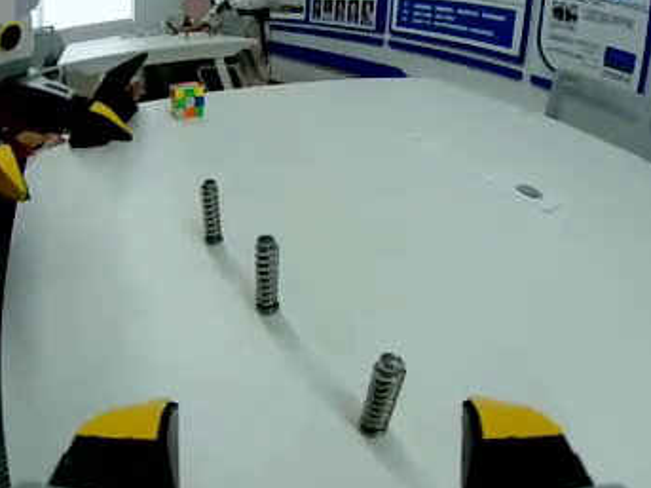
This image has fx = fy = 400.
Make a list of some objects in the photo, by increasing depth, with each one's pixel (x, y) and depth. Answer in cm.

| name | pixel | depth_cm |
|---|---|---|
| metal spring | [388, 376] | 16.8 |
| metal spring | [266, 251] | 25.1 |
| metal spring | [209, 198] | 32.4 |
| colorful puzzle cube | [186, 99] | 67.6 |

